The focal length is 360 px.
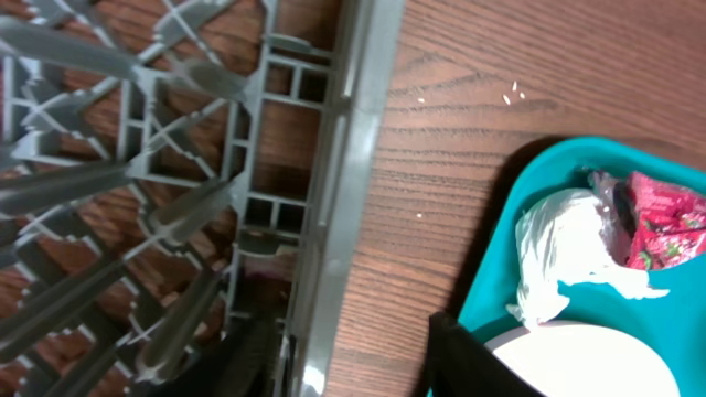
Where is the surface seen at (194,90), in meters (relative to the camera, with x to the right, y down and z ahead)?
(-0.084, -0.057, 0.188)

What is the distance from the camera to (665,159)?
23.4cm

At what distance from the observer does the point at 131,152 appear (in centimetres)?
18.3

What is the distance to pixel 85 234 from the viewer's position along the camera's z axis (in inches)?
7.42

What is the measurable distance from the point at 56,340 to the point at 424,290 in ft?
0.743

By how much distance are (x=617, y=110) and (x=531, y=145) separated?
6.0 centimetres

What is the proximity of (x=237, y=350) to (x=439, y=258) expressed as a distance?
0.180m

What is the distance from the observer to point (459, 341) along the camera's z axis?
0.074 m

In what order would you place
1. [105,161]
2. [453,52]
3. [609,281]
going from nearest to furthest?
[105,161] → [453,52] → [609,281]

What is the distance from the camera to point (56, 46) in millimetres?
133

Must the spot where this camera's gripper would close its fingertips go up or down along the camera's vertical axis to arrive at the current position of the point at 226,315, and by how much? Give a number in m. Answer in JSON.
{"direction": "down", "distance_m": 0.035}

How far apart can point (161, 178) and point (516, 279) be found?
8.82 inches

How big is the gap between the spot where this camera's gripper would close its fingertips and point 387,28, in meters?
0.085

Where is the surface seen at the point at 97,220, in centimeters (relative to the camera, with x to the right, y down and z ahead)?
(-14.6, 1.2, 20.2)

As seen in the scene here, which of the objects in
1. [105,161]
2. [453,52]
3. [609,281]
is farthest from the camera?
[609,281]

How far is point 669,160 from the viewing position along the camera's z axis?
234 millimetres

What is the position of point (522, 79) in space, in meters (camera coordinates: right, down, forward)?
(0.101, -0.072, 0.214)

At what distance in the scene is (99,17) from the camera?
0.173 meters

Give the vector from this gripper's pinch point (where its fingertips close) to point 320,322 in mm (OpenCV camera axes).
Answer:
(-10, 7, 23)

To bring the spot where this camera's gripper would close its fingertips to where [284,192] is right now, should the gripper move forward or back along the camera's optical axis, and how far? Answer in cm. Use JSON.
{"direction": "forward", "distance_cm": 11.3}

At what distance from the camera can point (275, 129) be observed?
0.660 feet

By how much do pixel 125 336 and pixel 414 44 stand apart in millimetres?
237

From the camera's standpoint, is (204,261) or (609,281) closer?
(204,261)

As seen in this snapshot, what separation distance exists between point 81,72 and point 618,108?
308 mm

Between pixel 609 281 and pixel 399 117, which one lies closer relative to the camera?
pixel 399 117

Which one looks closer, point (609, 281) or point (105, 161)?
point (105, 161)

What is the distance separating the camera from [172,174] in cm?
19.7
